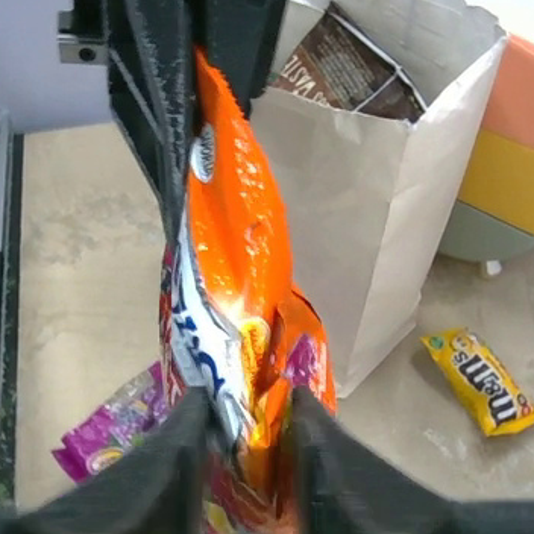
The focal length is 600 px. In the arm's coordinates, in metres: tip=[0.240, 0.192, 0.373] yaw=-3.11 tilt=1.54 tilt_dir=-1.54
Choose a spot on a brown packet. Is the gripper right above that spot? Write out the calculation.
Brown packet: at (337, 67)
Going straight down, the gripper lands at: (249, 395)
Gap right in the picture: about 0.067 m
Gap up in the picture: about 0.381 m
Picture right, in the arm's axes = (cos(yaw), sin(yaw)) = (cos(-3.11), sin(-3.11)) = (-1.000, -0.032)
Picture up, in the arm's axes = (-sin(yaw), cos(yaw)) = (0.032, -1.000)
Move = gap right * picture right + gap up * picture up = 0.067 * (-1.000, -0.032) + 0.381 * (0.032, -1.000) = (-0.055, -0.383) m
Goal = tip + move = (0.240, 0.192) + (-0.055, -0.383) = (0.185, -0.191) m
Distance to move = sqrt((-0.055)^2 + (-0.383)^2) = 0.387 m
Lined up (within 0.02 m)? 0.387 >= 0.02, so no
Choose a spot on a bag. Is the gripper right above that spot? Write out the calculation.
Bag: at (370, 184)
Going straight down, the gripper lands at: (249, 395)
Gap right in the picture: about 0.069 m
Gap up in the picture: about 0.204 m
Picture right, in the arm's axes = (cos(yaw), sin(yaw)) = (cos(-3.11), sin(-3.11)) = (-1.000, -0.032)
Picture up, in the arm's axes = (-sin(yaw), cos(yaw)) = (0.032, -1.000)
Move = gap right * picture right + gap up * picture up = 0.069 * (-1.000, -0.032) + 0.204 * (0.032, -1.000) = (-0.062, -0.206) m
Goal = tip + move = (0.240, 0.192) + (-0.062, -0.206) = (0.178, -0.014) m
Distance to move = sqrt((-0.062)^2 + (-0.206)^2) = 0.215 m
Lined up (within 0.02 m)? 0.215 >= 0.02, so no
